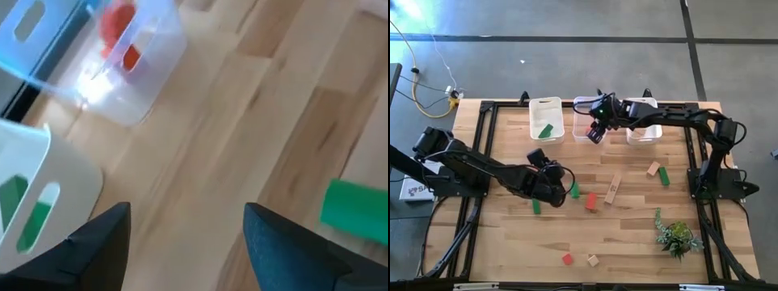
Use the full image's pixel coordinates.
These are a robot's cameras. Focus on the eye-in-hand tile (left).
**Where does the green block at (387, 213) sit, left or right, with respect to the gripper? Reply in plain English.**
Relative to my fingers, the green block at (387, 213) is on my right.

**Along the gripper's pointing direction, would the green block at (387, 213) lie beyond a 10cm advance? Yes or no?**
No

